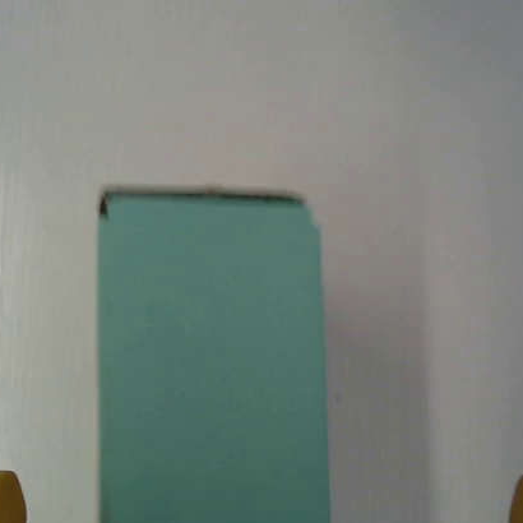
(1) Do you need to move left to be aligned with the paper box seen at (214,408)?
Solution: Yes.
